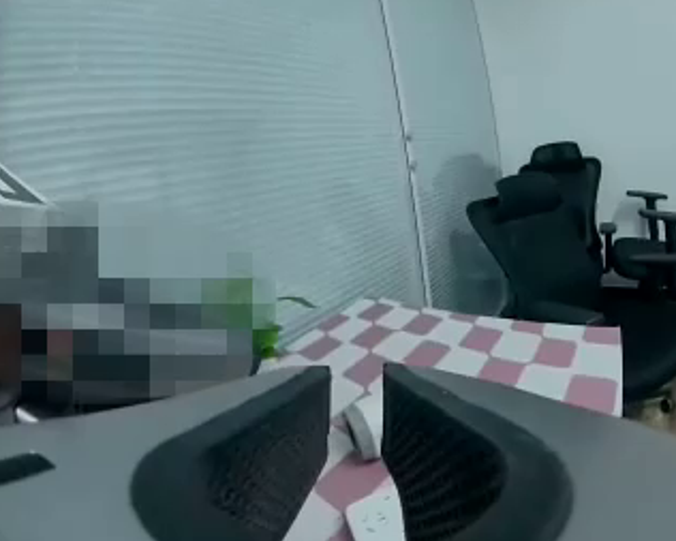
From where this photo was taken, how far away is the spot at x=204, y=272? 0.611 m
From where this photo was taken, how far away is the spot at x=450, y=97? 1.260 m
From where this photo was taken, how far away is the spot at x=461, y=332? 0.622 m
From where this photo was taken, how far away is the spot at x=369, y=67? 0.867 m
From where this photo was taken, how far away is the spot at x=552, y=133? 1.644 m
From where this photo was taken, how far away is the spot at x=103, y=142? 0.448 m
